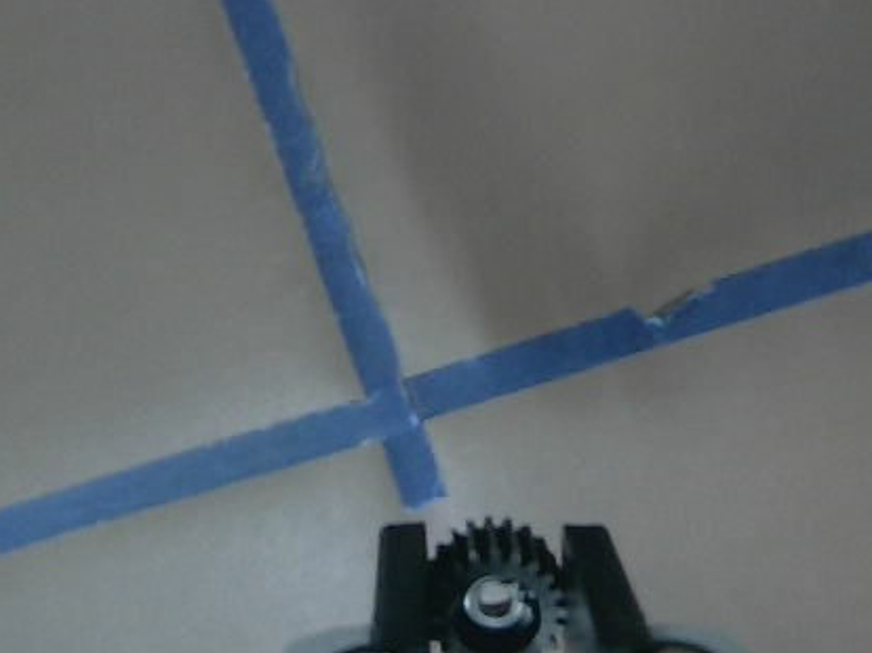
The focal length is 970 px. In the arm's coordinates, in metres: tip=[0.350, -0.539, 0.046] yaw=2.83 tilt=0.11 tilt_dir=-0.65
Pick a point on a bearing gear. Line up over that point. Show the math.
Bearing gear: pixel (491, 616)
Spot straight below the gripper: (495, 593)
Gap right in the picture: about 0.000 m
Gap up in the picture: about 0.000 m
Picture right, in the arm's axes = (cos(yaw), sin(yaw)) = (cos(2.83), sin(2.83)) = (-0.952, 0.307)
Picture up, in the arm's axes = (-sin(yaw), cos(yaw)) = (-0.307, -0.952)
Move = gap right * picture right + gap up * picture up = 0.000 * (-0.952, 0.307) + 0.000 * (-0.307, -0.952) = (0.000, 0.000) m
Target = tip + move = (0.350, -0.539) + (0.000, 0.000) = (0.350, -0.539) m
Length of the move = sqrt(0.000^2 + 0.000^2) = 0.000 m
Lined up before the move (within 0.02 m)? 0.000 < 0.02, so yes
